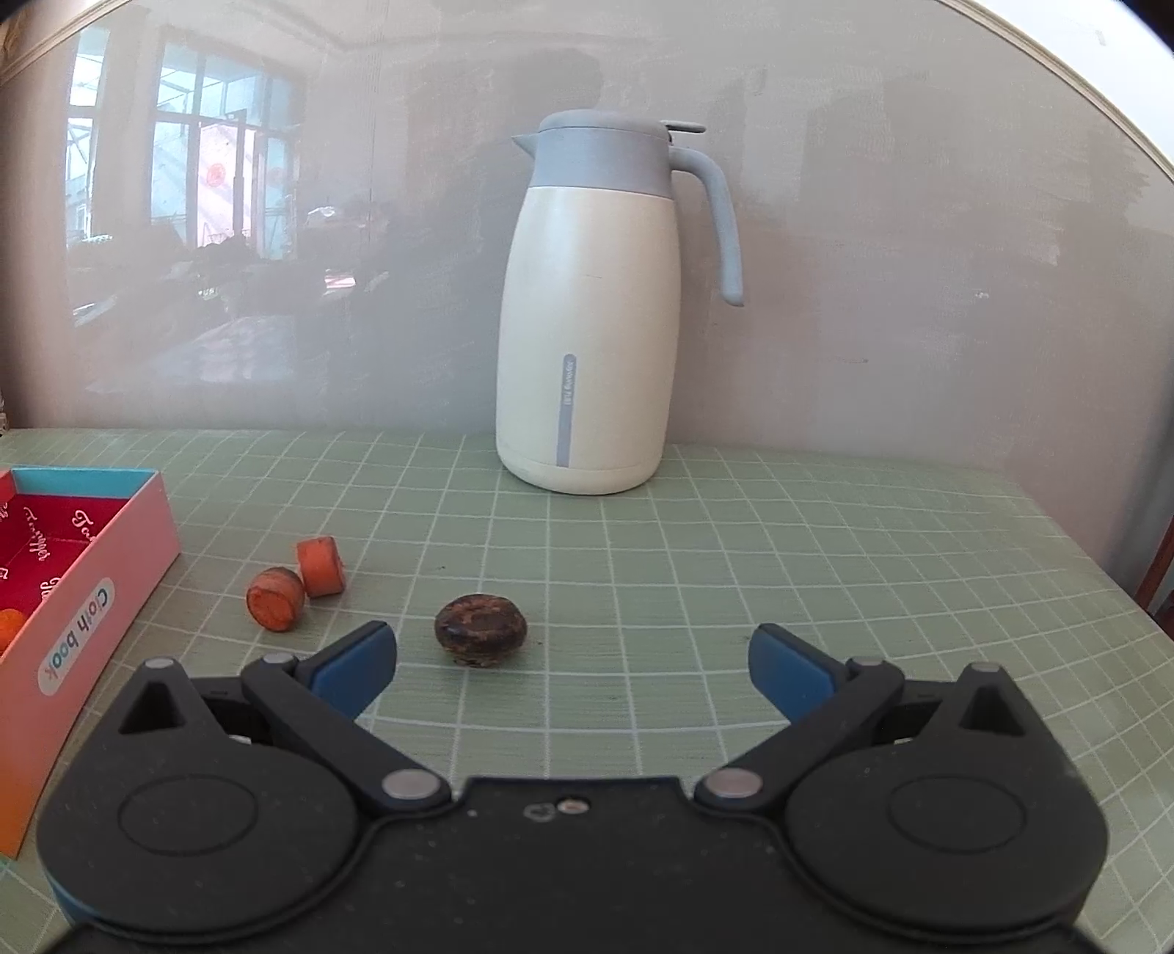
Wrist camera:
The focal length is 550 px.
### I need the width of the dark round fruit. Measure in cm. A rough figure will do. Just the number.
4

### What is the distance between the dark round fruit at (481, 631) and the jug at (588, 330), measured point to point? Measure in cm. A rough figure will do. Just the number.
20

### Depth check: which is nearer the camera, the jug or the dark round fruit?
dark round fruit

